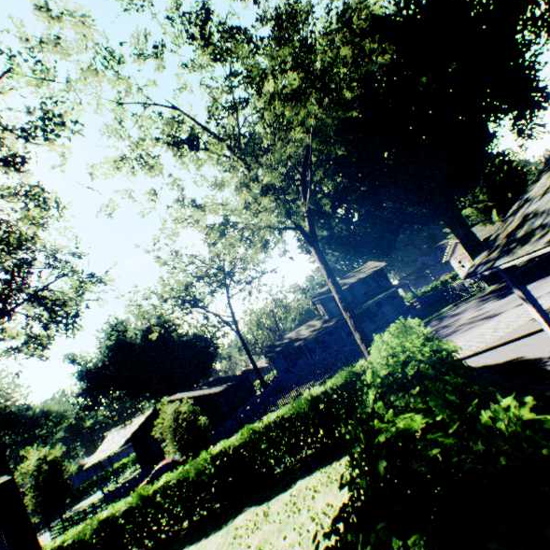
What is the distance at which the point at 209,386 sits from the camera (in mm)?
41366

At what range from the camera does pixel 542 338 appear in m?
11.0

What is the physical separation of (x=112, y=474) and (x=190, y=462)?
6431 centimetres

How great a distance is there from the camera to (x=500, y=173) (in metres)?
53.8

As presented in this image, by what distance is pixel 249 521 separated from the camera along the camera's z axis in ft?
33.9

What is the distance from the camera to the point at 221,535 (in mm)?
10534

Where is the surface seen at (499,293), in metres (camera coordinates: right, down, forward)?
(17.96, 1.48, 23.51)

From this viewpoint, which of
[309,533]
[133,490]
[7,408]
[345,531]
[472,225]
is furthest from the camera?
[7,408]

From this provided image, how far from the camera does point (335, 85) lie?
12595 millimetres

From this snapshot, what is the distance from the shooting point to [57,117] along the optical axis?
1020 centimetres

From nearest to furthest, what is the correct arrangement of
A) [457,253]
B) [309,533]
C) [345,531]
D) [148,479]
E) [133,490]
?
1. [345,531]
2. [309,533]
3. [148,479]
4. [133,490]
5. [457,253]

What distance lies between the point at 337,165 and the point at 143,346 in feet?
150

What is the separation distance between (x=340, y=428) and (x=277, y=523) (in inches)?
207

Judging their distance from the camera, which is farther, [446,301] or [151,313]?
[151,313]

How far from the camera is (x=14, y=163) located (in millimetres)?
10941

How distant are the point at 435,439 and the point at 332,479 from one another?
8408mm

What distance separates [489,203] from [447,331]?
3225cm

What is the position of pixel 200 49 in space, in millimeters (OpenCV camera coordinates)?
(-3218, -9746, 12870)

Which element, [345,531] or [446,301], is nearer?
[345,531]

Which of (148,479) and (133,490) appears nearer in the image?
(148,479)

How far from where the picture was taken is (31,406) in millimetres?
73489

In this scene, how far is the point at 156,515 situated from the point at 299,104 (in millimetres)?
23269

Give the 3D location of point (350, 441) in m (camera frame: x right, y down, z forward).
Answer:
(3.06, 6.68, 12.04)
